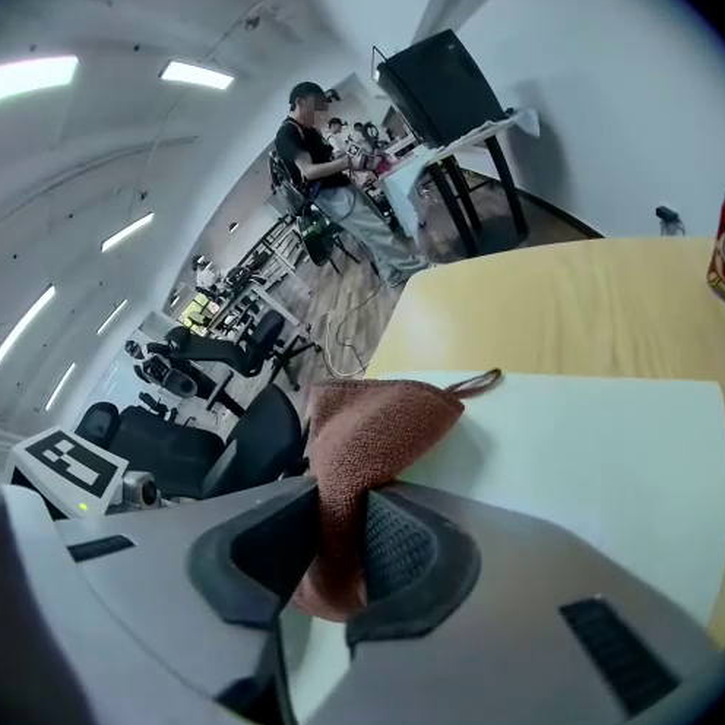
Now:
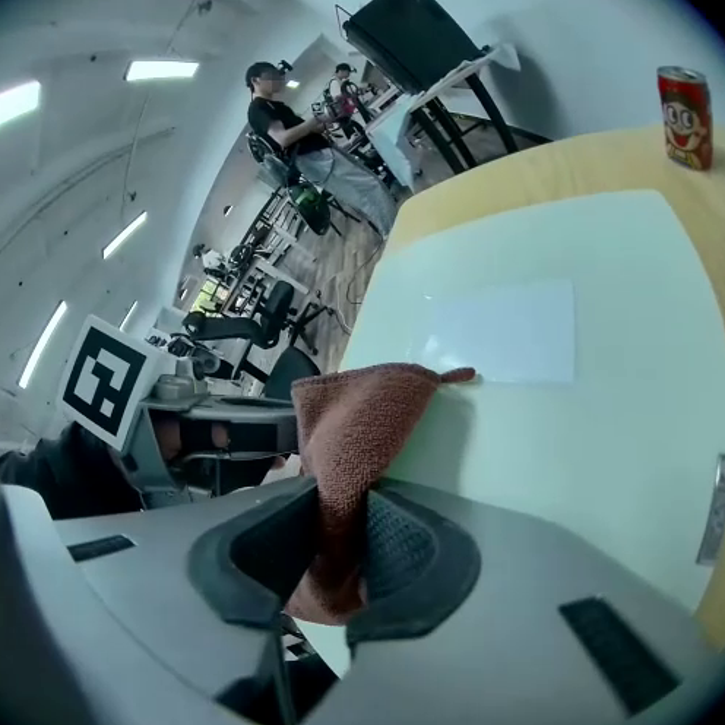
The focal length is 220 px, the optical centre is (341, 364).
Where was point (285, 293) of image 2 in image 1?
[275, 324]
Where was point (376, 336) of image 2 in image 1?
hidden
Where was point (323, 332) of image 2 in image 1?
[308, 369]
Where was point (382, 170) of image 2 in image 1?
[387, 215]
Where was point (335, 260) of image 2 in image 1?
[329, 297]
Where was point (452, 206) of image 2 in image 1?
[471, 296]
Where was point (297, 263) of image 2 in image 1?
[292, 292]
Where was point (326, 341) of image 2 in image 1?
[309, 378]
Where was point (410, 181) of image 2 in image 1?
[415, 233]
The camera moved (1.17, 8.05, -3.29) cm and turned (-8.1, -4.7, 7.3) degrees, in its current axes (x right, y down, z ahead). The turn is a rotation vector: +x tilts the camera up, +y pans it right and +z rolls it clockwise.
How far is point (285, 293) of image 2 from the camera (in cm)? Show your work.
Same point in image 1: (275, 324)
Lens distortion: small
With the camera's turn undone = (275, 324) rotated by (8.1, 4.7, -7.3) degrees = (286, 300)
Disparity in y = 300 - 293 = 7 px, too small to triangulate
Depth ~ 174.9 cm
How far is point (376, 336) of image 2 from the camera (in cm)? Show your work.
Same point in image 1: hidden, so can't triangulate
Depth ~ 17.1 cm
